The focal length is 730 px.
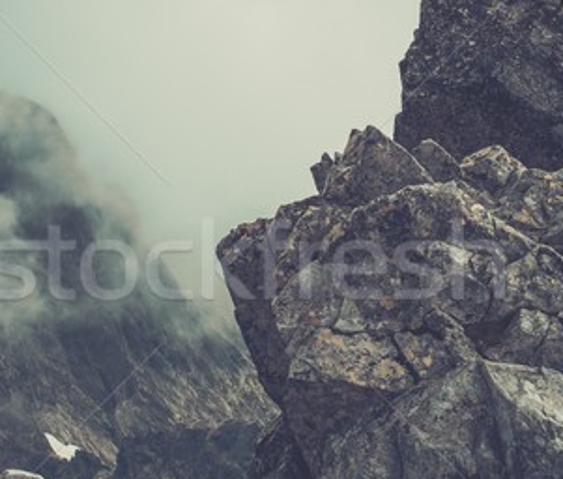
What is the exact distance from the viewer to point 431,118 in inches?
1830

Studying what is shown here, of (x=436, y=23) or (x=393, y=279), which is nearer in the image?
(x=393, y=279)

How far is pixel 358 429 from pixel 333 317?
17.5 ft

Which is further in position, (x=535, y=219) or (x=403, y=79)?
(x=403, y=79)

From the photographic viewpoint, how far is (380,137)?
4020cm

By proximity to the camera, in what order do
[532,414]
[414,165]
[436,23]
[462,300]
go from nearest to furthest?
1. [532,414]
2. [462,300]
3. [414,165]
4. [436,23]

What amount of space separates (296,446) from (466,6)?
28920 mm

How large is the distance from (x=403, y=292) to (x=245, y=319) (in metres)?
11.4

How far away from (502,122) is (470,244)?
544 inches

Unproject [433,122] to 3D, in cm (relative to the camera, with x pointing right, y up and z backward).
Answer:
(945, 729, -4648)

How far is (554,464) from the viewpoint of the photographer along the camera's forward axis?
26.2m

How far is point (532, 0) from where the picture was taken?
46.1 metres

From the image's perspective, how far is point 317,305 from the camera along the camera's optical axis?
34.2 metres

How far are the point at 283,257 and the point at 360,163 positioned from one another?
21.9 ft

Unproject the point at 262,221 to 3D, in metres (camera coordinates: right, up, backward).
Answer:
(-1.13, 1.02, -42.93)

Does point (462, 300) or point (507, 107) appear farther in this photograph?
point (507, 107)

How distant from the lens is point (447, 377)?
97.8ft

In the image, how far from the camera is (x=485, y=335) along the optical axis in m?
31.7

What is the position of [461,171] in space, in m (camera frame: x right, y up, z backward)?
(9.67, 3.66, -40.08)

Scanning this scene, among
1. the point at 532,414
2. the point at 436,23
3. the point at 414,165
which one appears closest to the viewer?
the point at 532,414

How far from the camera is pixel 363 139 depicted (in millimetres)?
40628

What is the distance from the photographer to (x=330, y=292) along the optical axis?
34346 millimetres

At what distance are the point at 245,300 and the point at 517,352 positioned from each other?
1585 centimetres
